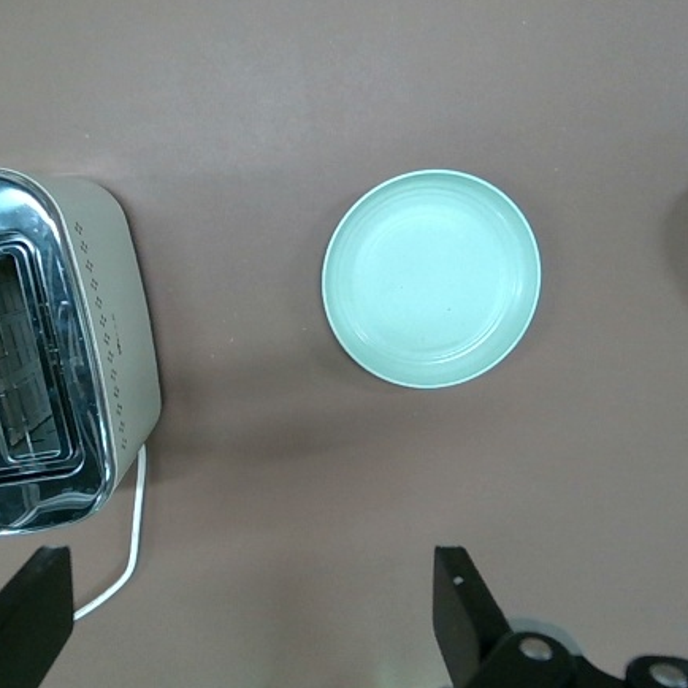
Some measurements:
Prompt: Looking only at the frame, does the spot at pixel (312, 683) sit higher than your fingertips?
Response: No

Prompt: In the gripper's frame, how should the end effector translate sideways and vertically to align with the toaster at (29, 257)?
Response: 16.0 cm left; 8.6 cm up

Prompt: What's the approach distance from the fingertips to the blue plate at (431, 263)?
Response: Roughly 41.5 cm

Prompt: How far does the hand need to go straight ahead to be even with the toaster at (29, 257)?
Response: Roughly 23.6 cm

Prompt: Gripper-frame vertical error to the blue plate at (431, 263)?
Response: 8.5 cm up

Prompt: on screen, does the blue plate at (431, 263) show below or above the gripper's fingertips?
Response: Above

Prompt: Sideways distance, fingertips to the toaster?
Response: 16.0 cm left

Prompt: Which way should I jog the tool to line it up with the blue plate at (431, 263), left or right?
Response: Right

